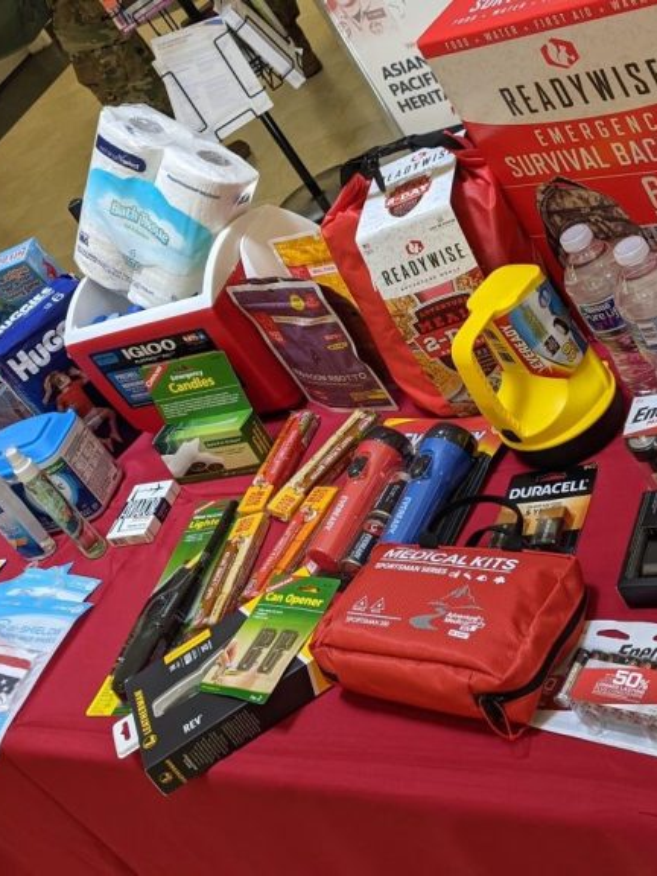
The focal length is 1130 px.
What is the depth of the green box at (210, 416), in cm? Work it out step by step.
Edge pixels: (208, 351), (208, 479)
True size ≈ 20.4 cm
Size in the image = 479 - 351 = 128 px
Distance from the camera = focal length · true size / size in the image = 1130 · 20.4 / 128 = 180.1 cm
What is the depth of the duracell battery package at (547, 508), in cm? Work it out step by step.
Edge pixels: (499, 511), (588, 510)
True size ≈ 10.8 cm
Size in the image = √((588 - 499)² + (511 - 510)²) = 89 px
Distance from the camera = focal length · true size / size in the image = 1130 · 10.8 / 89 = 137.1 cm
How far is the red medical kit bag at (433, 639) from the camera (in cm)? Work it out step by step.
Edge pixels: (311, 639), (579, 639)
True size ≈ 27.9 cm
Size in the image = 579 - 311 = 268 px
Distance from the camera = focal length · true size / size in the image = 1130 · 27.9 / 268 = 117.6 cm
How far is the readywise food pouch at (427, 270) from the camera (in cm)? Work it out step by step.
Edge pixels: (349, 160), (473, 414)
True size ≈ 36.3 cm
Size in the image = √((473 - 349)² + (414 - 160)²) = 283 px
Distance from the camera = focal length · true size / size in the image = 1130 · 36.3 / 283 = 144.9 cm
